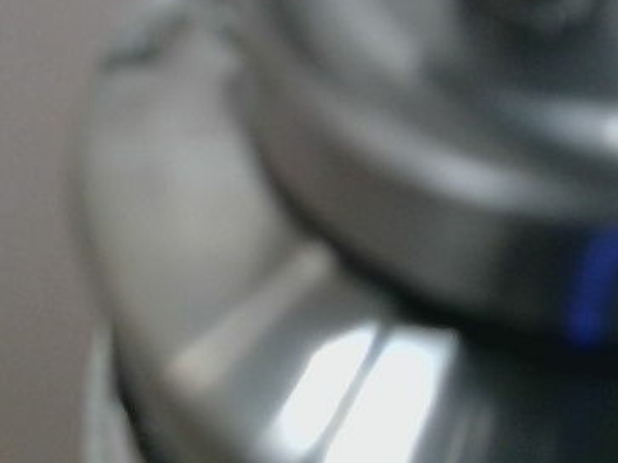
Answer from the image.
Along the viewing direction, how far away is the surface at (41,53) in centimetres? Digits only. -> 54.4
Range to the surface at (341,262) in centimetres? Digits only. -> 18.8
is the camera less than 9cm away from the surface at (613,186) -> no
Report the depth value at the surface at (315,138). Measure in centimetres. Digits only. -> 20.1
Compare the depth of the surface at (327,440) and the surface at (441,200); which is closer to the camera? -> surface at (327,440)
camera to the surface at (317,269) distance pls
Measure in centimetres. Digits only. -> 18.4
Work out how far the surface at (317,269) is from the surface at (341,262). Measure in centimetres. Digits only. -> 0.7
